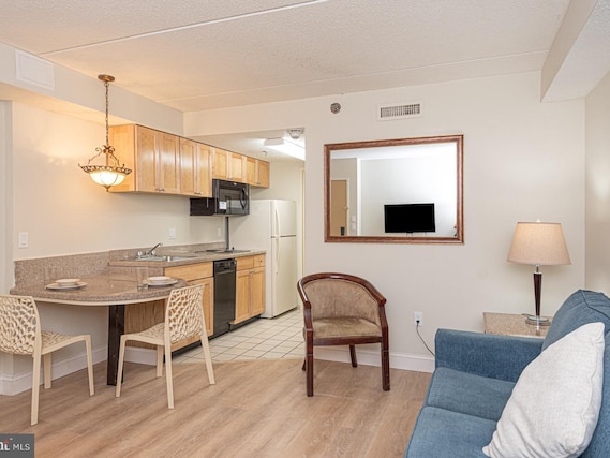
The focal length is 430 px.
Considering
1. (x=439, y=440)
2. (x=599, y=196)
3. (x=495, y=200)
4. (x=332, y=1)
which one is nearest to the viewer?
(x=439, y=440)

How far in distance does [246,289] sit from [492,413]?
3.71 metres

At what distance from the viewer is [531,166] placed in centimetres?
327

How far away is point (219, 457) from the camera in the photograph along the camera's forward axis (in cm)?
226

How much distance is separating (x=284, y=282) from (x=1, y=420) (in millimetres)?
3577

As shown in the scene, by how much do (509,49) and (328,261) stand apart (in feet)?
7.01

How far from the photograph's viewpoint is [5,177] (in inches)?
123

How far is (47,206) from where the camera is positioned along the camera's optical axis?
3377 millimetres

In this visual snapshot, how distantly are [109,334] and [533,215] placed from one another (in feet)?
10.9

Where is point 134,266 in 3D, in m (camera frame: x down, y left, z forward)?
(0.34, 1.55, 3.90)

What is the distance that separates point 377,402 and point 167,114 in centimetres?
321

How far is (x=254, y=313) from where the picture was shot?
5388mm

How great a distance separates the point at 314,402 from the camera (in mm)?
2975

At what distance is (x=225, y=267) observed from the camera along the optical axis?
15.5ft

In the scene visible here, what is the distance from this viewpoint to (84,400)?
2.99 metres

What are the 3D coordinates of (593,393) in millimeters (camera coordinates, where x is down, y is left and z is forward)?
(462, -812, 1212)

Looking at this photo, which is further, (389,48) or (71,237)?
(71,237)

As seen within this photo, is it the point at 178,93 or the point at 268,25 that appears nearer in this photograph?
the point at 268,25

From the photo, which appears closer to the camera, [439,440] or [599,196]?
[439,440]

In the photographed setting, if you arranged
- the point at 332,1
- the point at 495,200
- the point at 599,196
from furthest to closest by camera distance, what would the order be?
the point at 495,200
the point at 599,196
the point at 332,1

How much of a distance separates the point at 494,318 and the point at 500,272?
0.45 m

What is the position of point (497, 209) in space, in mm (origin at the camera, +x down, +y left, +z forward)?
(-150, -1507, 3361)

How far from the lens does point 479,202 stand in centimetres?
340
